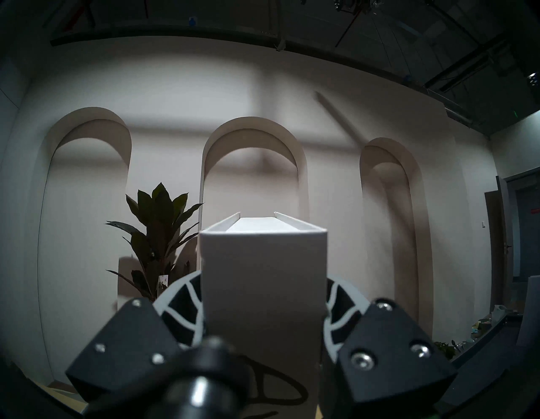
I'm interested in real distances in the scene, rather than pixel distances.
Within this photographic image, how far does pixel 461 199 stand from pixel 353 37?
330.0 cm

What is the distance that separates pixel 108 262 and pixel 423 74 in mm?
5771

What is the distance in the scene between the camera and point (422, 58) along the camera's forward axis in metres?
3.29

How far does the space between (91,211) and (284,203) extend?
1.48 m

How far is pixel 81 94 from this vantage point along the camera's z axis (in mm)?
1293

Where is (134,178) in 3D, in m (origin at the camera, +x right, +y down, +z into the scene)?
(-0.865, -0.198, 1.296)

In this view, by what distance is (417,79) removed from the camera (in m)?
2.12

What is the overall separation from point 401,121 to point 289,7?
269.1 cm

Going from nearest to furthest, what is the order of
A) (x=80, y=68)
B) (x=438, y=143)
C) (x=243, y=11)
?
(x=80, y=68)
(x=438, y=143)
(x=243, y=11)

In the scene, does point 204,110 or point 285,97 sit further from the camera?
point 285,97

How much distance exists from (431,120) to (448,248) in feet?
4.88

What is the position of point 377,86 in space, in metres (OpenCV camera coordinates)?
(1.196, -1.295, 1.980)

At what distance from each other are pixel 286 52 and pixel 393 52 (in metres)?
3.15

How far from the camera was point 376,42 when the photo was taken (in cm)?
320.6

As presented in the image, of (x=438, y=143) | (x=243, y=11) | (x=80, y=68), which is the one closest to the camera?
(x=80, y=68)

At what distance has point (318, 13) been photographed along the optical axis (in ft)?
9.40

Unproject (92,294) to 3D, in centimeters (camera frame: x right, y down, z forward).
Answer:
(-121.2, 60.7, 124.3)

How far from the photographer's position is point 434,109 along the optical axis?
7.137ft

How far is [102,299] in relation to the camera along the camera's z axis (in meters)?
1.25

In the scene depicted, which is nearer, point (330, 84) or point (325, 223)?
point (325, 223)

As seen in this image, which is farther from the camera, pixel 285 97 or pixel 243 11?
pixel 243 11

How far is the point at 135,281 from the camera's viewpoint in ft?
3.61

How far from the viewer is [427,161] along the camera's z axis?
6.365ft
